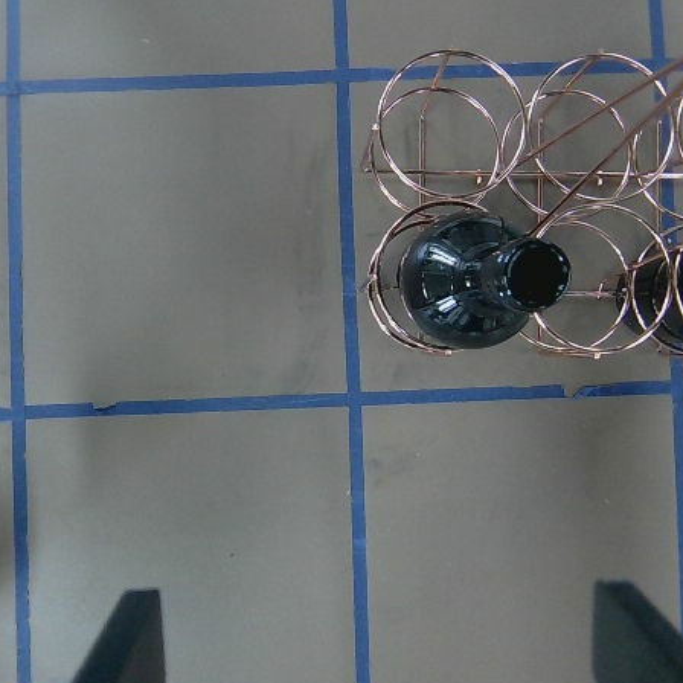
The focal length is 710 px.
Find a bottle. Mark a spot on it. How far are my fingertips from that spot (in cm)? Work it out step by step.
Where the fingertips would meet: pixel (372, 595), depth ≈ 16.0 cm
Bottle: pixel (474, 278), depth ≈ 32.0 cm
Forward = object depth - fingertip depth = 32.0 - 16.0 = 16.0 cm
Right of the fingertips ≈ 5.8 cm
Down from the fingertips ≈ -8.6 cm
Straight-line distance = √(forward² + right² + down²) = √(16.0² + 5.8² + (-8.6)²) = 19.1 cm
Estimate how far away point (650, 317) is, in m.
0.47
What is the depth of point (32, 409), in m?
0.52
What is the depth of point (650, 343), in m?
0.52
